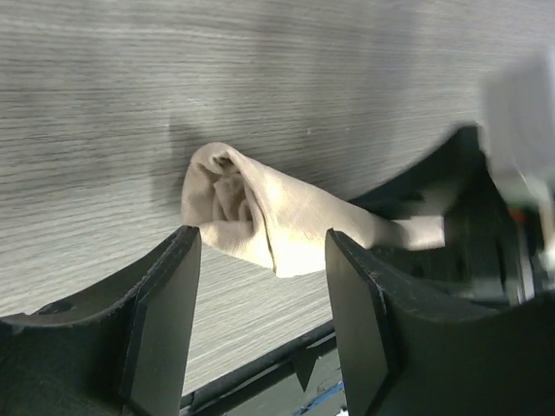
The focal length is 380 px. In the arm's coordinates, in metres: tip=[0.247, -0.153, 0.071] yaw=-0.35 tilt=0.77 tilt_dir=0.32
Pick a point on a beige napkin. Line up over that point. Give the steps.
Beige napkin: at (260, 215)
Going straight down, the gripper lands at: (198, 189)
Gap right in the image: about 0.015 m
Gap up in the image: about -0.006 m
Image right, in the arm's axes = (cos(yaw), sin(yaw)) = (cos(-0.35), sin(-0.35)) = (0.939, -0.343)
Image up, in the arm's axes = (-sin(yaw), cos(yaw)) = (0.343, 0.939)
Move = gap right * image right + gap up * image up = 0.015 * (0.939, -0.343) + (-0.006) * (0.343, 0.939) = (0.012, -0.011) m
New position = tip + move = (0.247, -0.153) + (0.012, -0.011) = (0.259, -0.164) m
Distance to move = sqrt(0.012^2 + (-0.011)^2) = 0.016 m
Already lined up (within 0.02 m)? 0.016 < 0.02, so yes
